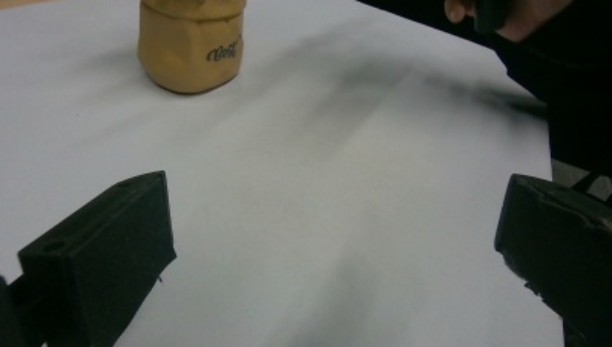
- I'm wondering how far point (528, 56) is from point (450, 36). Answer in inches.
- About 7.4 inches.
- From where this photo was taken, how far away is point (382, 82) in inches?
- About 13.7 inches.
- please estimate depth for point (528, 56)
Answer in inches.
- About 13.1 inches.
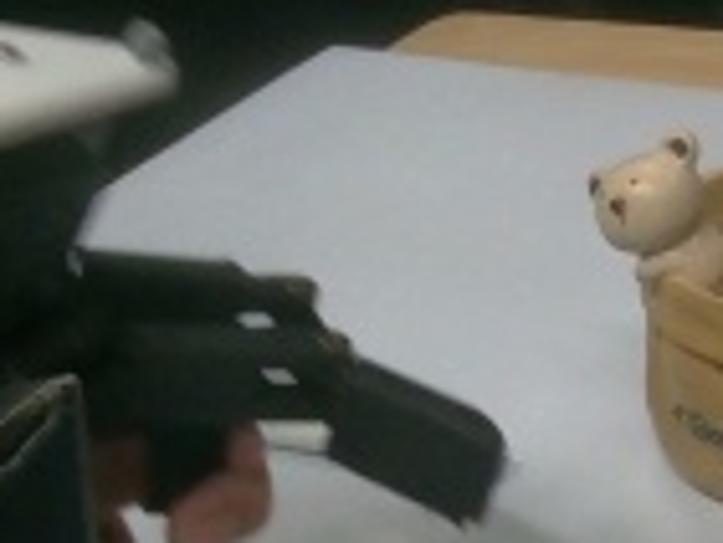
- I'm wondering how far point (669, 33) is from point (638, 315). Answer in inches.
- About 12.0 inches.
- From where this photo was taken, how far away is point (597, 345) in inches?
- About 14.9 inches.
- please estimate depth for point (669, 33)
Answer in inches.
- About 25.0 inches.
